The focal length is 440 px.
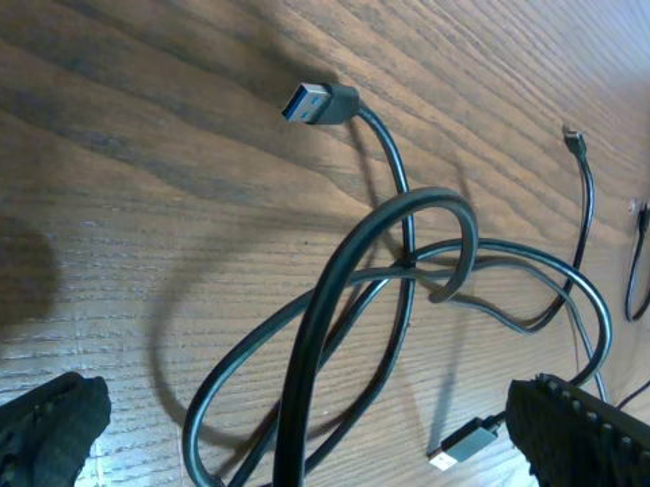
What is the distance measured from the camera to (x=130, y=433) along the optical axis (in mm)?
127

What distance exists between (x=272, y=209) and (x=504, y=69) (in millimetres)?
173

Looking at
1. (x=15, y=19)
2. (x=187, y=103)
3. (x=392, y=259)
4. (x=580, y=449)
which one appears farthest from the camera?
(x=392, y=259)

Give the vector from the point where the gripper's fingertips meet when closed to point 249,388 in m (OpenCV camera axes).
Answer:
(-0.023, 0.018, 0.061)

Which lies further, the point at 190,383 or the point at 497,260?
the point at 497,260

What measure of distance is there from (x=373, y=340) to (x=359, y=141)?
3.46 inches

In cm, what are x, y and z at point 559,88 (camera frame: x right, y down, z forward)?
(15.9, -10.5, 30.1)

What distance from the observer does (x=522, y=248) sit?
268 millimetres

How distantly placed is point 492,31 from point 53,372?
24.7 cm

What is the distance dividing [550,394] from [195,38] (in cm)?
12.5

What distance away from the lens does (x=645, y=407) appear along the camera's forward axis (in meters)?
0.651

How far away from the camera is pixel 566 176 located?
0.330m

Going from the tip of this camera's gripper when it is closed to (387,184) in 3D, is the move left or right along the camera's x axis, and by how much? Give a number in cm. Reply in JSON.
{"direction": "right", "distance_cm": 3.1}

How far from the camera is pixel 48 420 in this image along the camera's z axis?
0.071 meters

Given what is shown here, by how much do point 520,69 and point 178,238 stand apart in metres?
0.227

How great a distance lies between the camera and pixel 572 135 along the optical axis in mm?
320

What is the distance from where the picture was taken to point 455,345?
0.823 feet

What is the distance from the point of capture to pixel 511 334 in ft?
0.988

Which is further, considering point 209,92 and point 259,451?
point 259,451

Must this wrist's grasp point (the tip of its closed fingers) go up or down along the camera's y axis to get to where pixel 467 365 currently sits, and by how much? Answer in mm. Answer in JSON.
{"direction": "down", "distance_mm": 39}

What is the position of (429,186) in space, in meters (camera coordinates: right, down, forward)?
(0.050, -0.028, 0.213)

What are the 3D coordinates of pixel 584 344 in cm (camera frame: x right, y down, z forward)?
(23.9, 9.3, 41.2)

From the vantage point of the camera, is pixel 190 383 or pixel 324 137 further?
pixel 324 137

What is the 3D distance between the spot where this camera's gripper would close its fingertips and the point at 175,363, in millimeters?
58

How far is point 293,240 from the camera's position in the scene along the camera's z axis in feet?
0.525

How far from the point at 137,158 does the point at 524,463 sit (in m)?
0.117

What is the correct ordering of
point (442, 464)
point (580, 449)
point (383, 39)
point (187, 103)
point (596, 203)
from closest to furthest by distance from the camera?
point (580, 449) → point (187, 103) → point (383, 39) → point (442, 464) → point (596, 203)
